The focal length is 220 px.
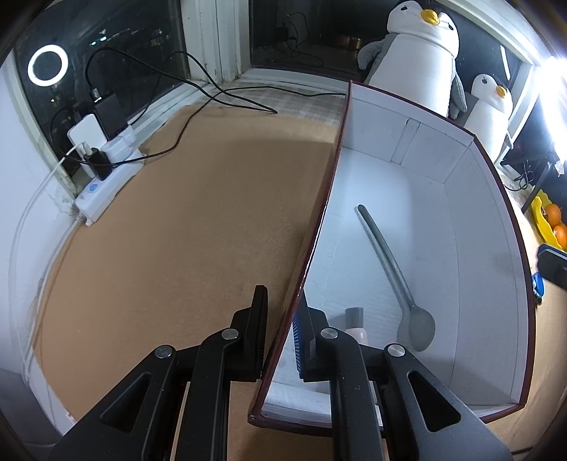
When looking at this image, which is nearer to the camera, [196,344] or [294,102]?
[196,344]

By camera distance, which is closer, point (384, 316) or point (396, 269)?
point (384, 316)

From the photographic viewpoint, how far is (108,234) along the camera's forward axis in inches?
8.07

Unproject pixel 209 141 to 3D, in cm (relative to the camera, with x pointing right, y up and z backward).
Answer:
(-10.4, 13.9, -29.0)

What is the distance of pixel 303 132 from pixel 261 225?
180 millimetres

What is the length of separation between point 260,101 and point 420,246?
0.371 m

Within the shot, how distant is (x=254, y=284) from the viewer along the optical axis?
0.605 ft

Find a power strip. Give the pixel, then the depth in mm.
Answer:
(106, 184), 216 mm

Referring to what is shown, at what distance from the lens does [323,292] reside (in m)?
0.181

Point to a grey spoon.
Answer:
(390, 262)

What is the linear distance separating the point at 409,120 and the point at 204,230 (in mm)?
281

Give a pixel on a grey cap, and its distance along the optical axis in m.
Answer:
(356, 321), 0.161 m

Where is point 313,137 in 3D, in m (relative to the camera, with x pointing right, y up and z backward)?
(0.050, 0.146, -0.298)

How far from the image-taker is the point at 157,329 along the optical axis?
0.158 meters

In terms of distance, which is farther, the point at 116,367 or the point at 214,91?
the point at 214,91

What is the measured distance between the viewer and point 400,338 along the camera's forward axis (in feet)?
0.518

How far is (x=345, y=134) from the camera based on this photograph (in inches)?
10.58

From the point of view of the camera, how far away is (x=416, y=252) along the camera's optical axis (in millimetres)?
203

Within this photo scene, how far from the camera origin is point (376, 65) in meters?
0.267

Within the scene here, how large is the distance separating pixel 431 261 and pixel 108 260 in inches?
14.18
